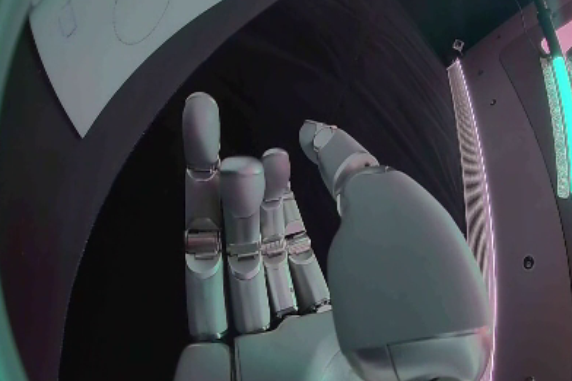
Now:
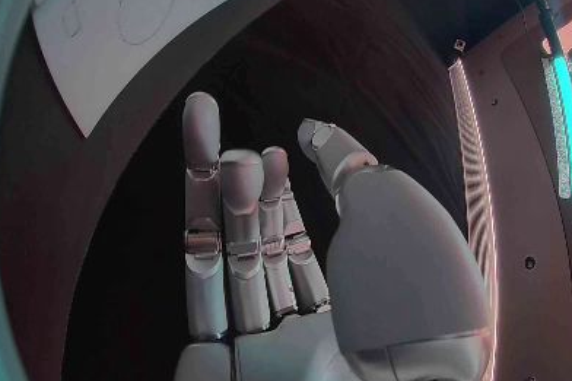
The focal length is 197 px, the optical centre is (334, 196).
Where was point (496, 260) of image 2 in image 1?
[495, 259]
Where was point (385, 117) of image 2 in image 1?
[384, 117]
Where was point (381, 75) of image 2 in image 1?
[380, 75]
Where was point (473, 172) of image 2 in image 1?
[472, 173]
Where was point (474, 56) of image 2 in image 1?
[473, 56]
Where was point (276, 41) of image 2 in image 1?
[274, 41]
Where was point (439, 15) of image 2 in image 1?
[438, 15]
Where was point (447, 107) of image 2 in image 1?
[445, 107]
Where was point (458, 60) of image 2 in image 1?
[457, 60]
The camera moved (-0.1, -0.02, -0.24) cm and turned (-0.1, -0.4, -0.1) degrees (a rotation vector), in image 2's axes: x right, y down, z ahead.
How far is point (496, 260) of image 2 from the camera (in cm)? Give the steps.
Match in image 1: (495, 259)
Lens distortion: too large to triangulate
Depth by eye ≈ 121.7 cm
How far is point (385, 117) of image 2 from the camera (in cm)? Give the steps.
Match in image 1: (384, 117)
Lens distortion: too large to triangulate
Depth by eye ≈ 113.2 cm
